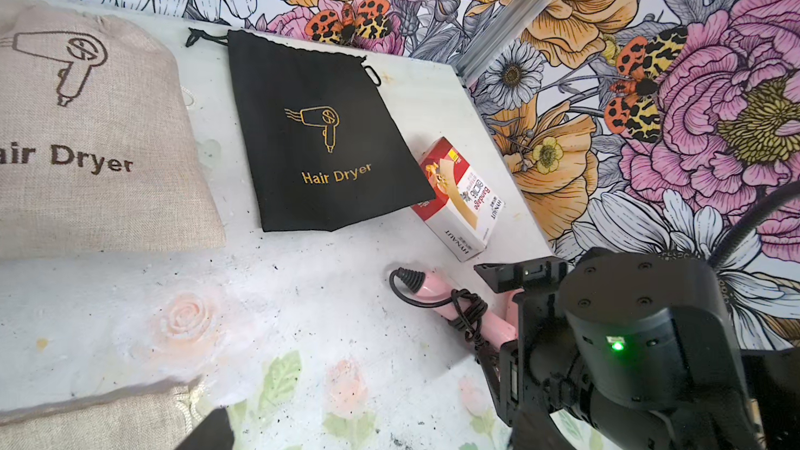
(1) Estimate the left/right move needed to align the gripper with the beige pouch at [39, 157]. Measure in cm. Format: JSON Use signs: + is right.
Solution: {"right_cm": -20.8}
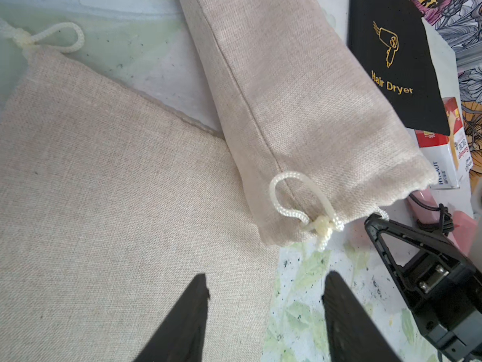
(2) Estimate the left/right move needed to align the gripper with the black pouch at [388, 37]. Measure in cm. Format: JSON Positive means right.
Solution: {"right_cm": 19.9}
